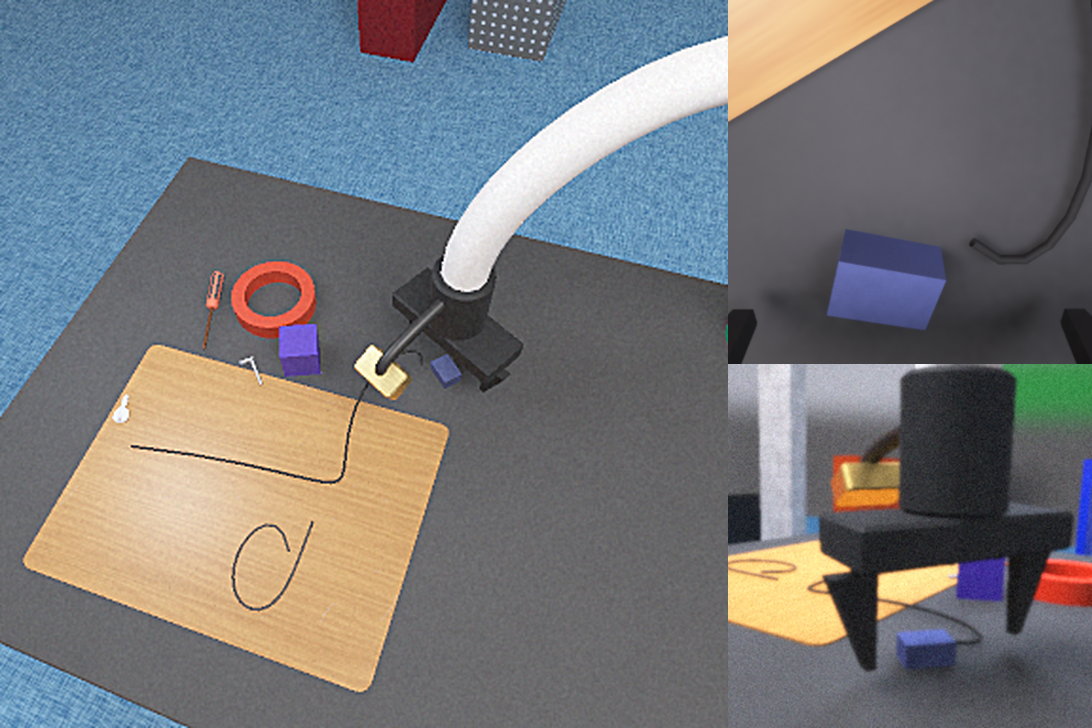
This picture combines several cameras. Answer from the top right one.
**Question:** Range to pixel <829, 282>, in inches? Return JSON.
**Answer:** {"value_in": 5.3}

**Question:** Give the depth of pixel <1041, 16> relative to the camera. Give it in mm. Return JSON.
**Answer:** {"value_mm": 91}

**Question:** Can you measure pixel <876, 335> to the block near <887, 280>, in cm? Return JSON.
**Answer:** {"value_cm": 5.0}

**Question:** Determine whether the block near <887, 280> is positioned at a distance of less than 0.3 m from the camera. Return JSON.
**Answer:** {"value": true}

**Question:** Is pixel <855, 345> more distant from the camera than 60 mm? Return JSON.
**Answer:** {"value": true}

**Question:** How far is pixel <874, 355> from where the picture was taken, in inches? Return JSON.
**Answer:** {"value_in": 6.2}

